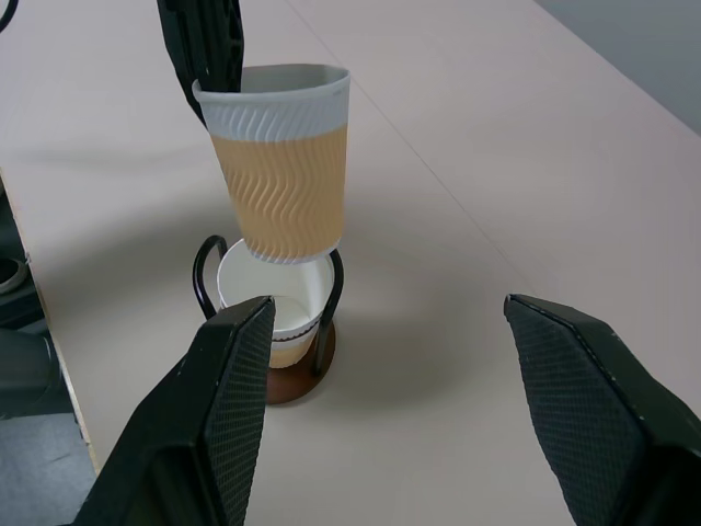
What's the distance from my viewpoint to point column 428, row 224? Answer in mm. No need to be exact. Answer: 451
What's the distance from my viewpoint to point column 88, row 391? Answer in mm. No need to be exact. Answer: 329
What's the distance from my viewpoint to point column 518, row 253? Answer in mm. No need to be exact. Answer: 445
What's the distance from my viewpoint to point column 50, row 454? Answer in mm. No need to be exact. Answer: 946
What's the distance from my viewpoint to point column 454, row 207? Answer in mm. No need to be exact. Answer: 466
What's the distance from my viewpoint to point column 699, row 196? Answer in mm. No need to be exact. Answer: 517
